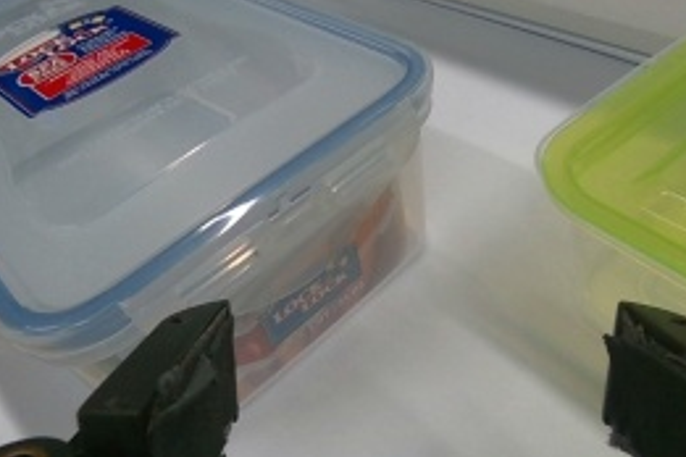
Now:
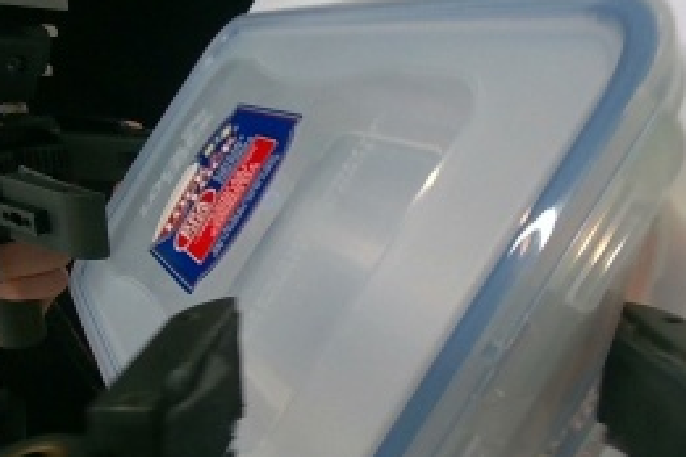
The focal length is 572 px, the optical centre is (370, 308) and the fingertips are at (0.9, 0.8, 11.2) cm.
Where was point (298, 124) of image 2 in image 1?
[174, 38]
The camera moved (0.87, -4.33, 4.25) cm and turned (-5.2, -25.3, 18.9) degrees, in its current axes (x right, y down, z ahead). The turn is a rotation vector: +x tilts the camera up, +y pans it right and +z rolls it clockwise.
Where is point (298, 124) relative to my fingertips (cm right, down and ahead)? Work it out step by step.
Match in image 1: (174, 38)
Lens distortion: small
With the camera's turn undone = (174, 38) rotated by (5.2, 25.3, -18.9) degrees = (346, 33)
Parallax in y = 33 - 124 = -91 px
Pixels from centre = 33 - 308 = -275 px
Depth = (focal length · move down - pixels from centre · move ahead) / parallax = (572 · (-4.33) - (-275) · 4.25) / (-91) = (-2476.76 - (-1168.75)) / (-91) = -1308.01 / (-91) = 14.4 cm
Right of the camera = (x - centre x) · depth / focal length = (298 - 370) · 14.4 / 572 = -1.8 cm
Down from the camera = (y - centre y) · depth / focal length = (124 - 308) · 14.4 / 572 = -4.6 cm
From the fingertips = (right, down, depth) - fingertips = (-1.8, -4.6, 14.4) - (0.9, 0.8, 11.2) = (-2.7, -5.4, 3.2) cm
Is that point where the fingertips would close? no
